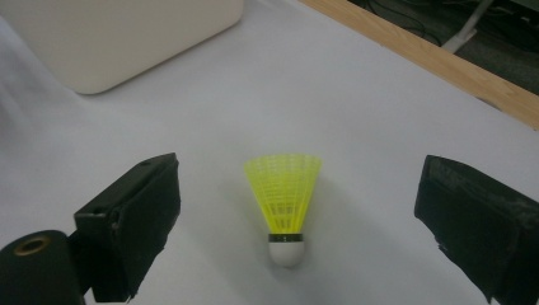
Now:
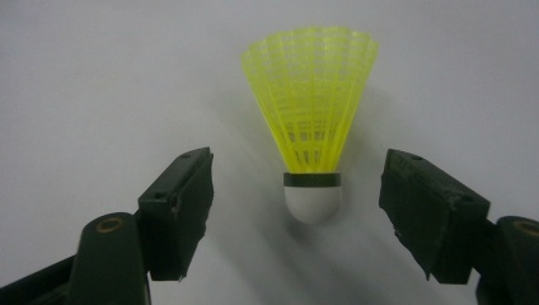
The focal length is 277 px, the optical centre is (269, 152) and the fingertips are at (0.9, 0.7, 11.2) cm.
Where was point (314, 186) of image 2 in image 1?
[287, 241]
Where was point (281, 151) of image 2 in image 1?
[267, 220]
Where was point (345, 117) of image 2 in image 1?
[304, 199]
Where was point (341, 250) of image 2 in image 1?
[306, 286]
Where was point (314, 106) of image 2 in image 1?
[286, 193]
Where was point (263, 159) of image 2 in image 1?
[255, 227]
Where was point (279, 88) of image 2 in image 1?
[266, 183]
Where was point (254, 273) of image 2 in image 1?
[248, 303]
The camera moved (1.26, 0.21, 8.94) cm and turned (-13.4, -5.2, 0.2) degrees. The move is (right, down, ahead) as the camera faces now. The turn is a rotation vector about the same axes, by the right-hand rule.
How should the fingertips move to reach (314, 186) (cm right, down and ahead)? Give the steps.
In image 1: (287, 241)
Lens distortion: small
With the camera's turn undone = (287, 241) rotated by (13.4, 5.2, -0.2) degrees = (311, 174)
Shift in y = 174 - 186 = -12 px
Pixels from centre = 174 - 152 = 22 px
Depth = (focal length · move down - pixels from centre · move ahead) / shift = (277 · 0.21 - 22 · 8.94) / (-12) = (58.17 - 196.68) / (-12) = -138.51 / (-12) = 11.5 cm
Right of the camera = (x - centre x) · depth / focal length = (314 - 269) · 11.5 / 277 = 1.9 cm
Down from the camera = (y - centre y) · depth / focal length = (186 - 152) · 11.5 / 277 = 1.4 cm
Offset = (right, down, depth) - fingertips = (1.9, 1.4, 11.5) - (0.9, 0.7, 11.2) = (1.0, 0.7, 0.3) cm
Would closing now pinch that exact spot? yes
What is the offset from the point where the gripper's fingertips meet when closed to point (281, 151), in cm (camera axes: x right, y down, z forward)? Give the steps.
In image 1: (267, 220)
Lens distortion: small
With the camera's turn undone = (267, 220) rotated by (13.4, 5.2, -0.2) degrees = (292, 154)
Shift in x = 292 - 281 = 11 px
Pixels from centre = 292 - 269 = 23 px
Depth = (focal length · move right - pixels from centre · move ahead) / shift = (277 · 1.26 - 23 · 8.94) / 11 = (349.02 - 205.62) / 11 = 143.4 / 11 = 13.0 cm
Right of the camera = (x - centre x) · depth / focal length = (281 - 269) · 13.0 / 277 = 0.6 cm
Down from the camera = (y - centre y) · depth / focal length = (151 - 152) · 13.0 / 277 = 0.0 cm
Offset = (right, down, depth) - fingertips = (0.6, 0.0, 13.0) - (0.9, 0.7, 11.2) = (-0.3, -0.7, 1.8) cm
Would closing now pinch that exact spot? no
